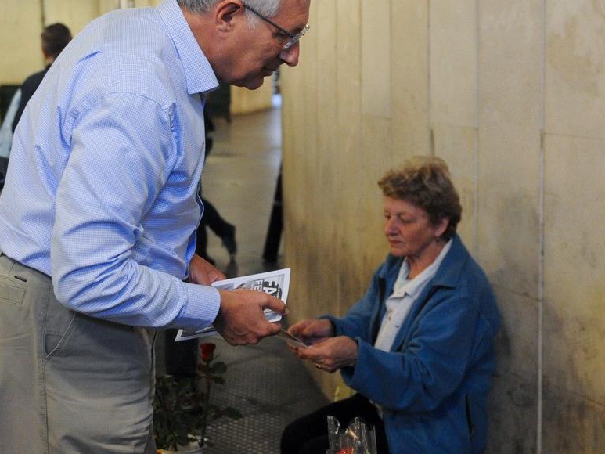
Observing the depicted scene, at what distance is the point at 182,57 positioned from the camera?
81.2 inches

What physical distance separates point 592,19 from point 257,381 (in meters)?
3.17

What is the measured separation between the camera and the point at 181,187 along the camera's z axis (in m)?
2.05

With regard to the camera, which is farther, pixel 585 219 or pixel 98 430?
pixel 585 219

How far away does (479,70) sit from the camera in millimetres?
3397

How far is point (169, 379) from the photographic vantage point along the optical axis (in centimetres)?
389

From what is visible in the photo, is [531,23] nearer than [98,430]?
No

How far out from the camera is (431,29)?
3711 mm

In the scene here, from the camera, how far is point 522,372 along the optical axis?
3.30 m

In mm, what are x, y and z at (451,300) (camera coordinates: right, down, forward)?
(426, 210, 3101)

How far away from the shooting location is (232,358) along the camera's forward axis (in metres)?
5.96

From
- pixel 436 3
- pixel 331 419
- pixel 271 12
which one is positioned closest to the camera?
pixel 271 12

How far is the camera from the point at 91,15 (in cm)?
2004

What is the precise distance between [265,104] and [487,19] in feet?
68.0

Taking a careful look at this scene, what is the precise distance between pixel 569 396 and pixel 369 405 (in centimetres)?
68

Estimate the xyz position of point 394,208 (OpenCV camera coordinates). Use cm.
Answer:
(28, -5, 324)

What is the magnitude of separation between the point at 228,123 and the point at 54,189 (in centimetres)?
1864

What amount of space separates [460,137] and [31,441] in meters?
1.89

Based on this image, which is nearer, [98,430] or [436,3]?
[98,430]

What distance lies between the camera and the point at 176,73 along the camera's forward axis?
2.04 meters

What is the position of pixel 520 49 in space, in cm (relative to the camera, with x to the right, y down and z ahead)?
(64, -52, 318)

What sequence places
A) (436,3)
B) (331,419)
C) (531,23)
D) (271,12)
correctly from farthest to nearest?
(436,3) > (531,23) > (331,419) > (271,12)

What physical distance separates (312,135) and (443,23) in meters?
1.79
